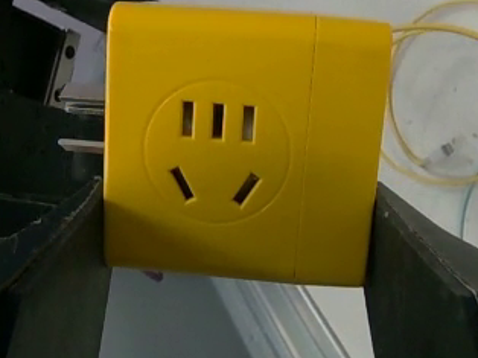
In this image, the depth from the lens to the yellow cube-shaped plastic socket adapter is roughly 12 cm.
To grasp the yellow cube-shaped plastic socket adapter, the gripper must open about 6 cm.
